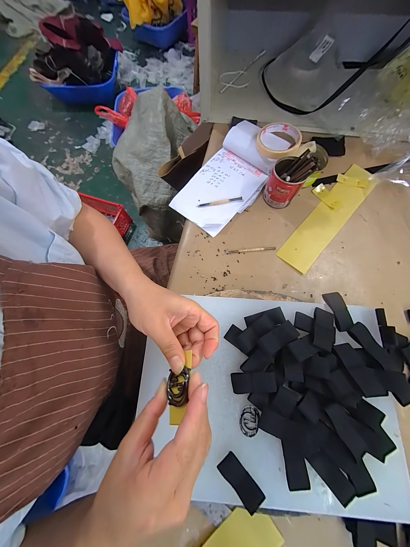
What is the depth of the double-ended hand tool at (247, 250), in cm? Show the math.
Opposite edges: (225, 252), (276, 248)
Actual span across the line of sight ≈ 10.1 cm
Span in the image = √((276 - 225)² + (252 - 248)²) = 51 px
Focal length ≈ 180 px
Distance from the camera = focal length · actual span / span in the image = 180 · 10.1 / 51 = 35.6 cm
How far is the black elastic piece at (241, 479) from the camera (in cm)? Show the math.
Opposite edges: (224, 458), (259, 507)
Actual span across the line of sight ≈ 7.6 cm
Span in the image = √((259 - 224)² + (507 - 458)²) = 60 px
Distance from the camera = focal length · actual span / span in the image = 180 · 7.6 / 60 = 22.8 cm
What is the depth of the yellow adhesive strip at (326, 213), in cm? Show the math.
Opposite edges: (361, 167), (284, 261)
Actual span across the line of sight ≈ 25.1 cm
Span in the image = √((361 - 284)² + (261 - 167)²) = 122 px
Distance from the camera = focal length · actual span / span in the image = 180 · 25.1 / 122 = 37.0 cm
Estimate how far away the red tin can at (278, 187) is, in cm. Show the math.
Opposite edges: (295, 156), (270, 206)
Actual span across the line of sight ≈ 11.1 cm
Span in the image = √((295 - 270)² + (206 - 156)²) = 56 px
Distance from the camera = focal length · actual span / span in the image = 180 · 11.1 / 56 = 35.7 cm
